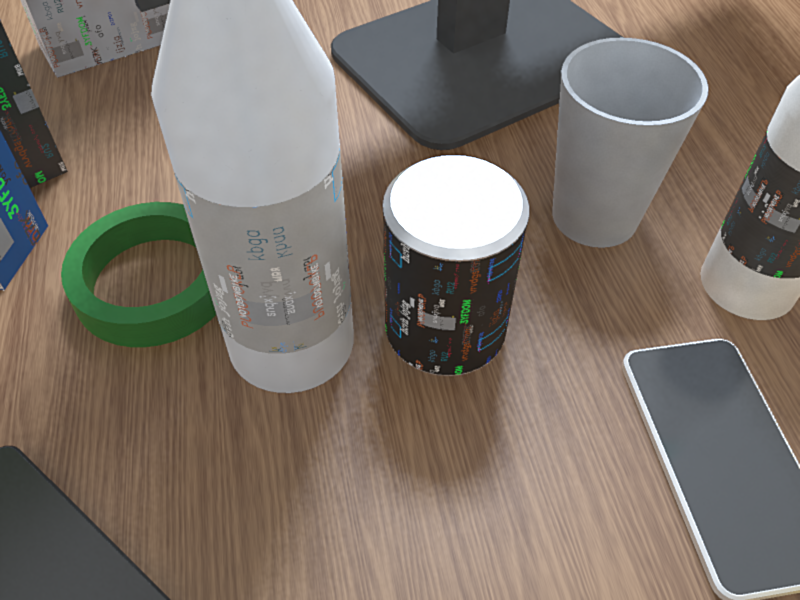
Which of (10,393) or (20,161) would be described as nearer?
(10,393)

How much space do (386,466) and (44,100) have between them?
1.377ft

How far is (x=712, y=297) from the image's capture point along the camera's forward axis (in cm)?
48.9

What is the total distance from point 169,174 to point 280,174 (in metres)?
0.27

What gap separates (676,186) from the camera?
21.80 inches

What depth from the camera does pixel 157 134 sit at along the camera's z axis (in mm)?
587

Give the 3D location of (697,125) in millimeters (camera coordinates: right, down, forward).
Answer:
(230, -135, 596)

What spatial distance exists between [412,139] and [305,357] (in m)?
0.23

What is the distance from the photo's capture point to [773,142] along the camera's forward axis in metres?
0.40

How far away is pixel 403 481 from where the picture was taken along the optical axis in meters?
0.41

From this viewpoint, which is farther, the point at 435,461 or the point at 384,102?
the point at 384,102

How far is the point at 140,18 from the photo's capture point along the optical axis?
633 mm

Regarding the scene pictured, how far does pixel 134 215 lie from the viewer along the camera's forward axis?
0.50 meters

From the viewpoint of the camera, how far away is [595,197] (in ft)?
1.57

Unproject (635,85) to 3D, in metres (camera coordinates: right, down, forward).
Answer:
(0.149, -0.136, 0.489)

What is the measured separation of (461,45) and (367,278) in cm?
25.0

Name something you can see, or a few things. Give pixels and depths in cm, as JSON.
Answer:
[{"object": "can", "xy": [451, 262], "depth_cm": 37.0}, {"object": "cup", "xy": [613, 149], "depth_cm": 44.0}]

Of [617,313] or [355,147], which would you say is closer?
[617,313]
